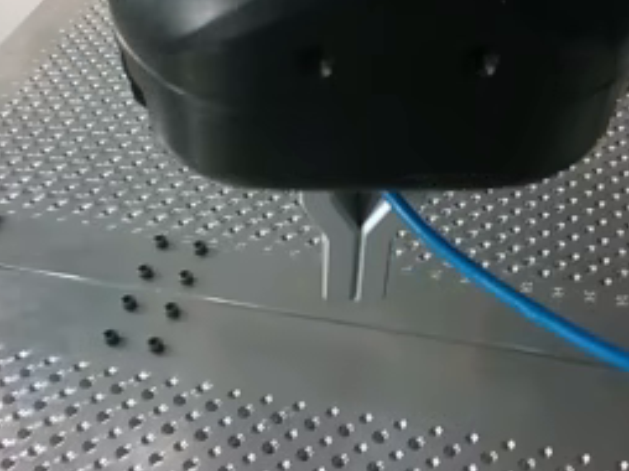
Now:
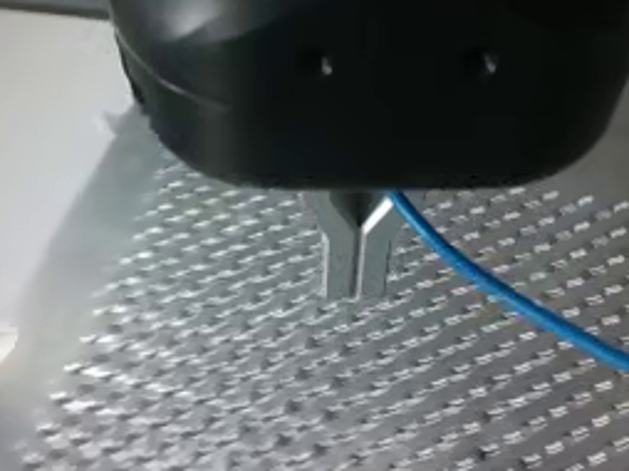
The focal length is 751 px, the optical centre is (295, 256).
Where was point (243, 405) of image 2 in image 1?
out of view
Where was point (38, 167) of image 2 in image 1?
out of view
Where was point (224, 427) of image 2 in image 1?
out of view
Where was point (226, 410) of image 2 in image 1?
out of view
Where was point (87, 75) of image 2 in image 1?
out of view
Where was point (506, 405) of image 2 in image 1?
out of view
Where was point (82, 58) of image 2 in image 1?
out of view
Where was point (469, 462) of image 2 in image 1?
out of view
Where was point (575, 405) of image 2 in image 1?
out of view
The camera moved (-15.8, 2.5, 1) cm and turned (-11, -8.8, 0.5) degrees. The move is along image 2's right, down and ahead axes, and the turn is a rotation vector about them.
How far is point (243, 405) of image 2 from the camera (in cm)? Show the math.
In image 1: out of view, so can't triangulate
Depth ≈ 41.2 cm
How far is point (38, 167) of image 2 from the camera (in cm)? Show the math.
In image 1: out of view, so can't triangulate
Depth ≈ 54.9 cm
